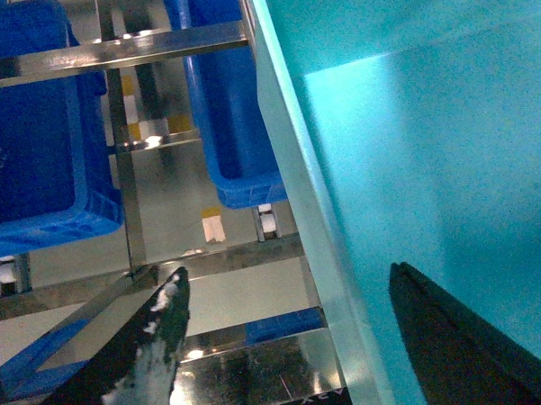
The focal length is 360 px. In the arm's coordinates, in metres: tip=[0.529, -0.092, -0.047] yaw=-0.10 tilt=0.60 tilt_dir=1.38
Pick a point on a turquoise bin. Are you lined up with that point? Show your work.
Turquoise bin: pixel (400, 78)
Going straight down, the gripper lands at: (264, 248)
Gap right in the picture ≈ 0.086 m
Gap up in the picture ≈ 0.099 m
Picture right, in the arm's axes = (cos(yaw), sin(yaw)) = (cos(-0.10), sin(-0.10)) = (0.995, -0.100)
Picture up, in the arm's axes = (-sin(yaw), cos(yaw)) = (0.100, 0.995)
Move = gap right × picture right + gap up × picture up = 0.086 × (0.995, -0.100) + 0.099 × (0.100, 0.995) = (0.095, 0.090) m
New position = tip + move = (0.529, -0.092) + (0.095, 0.090) = (0.624, -0.002) m
Distance to move = √(0.095² + 0.090²) = 0.131 m
Lined up (within 0.02 m)? 0.131 ≥ 0.02, so no
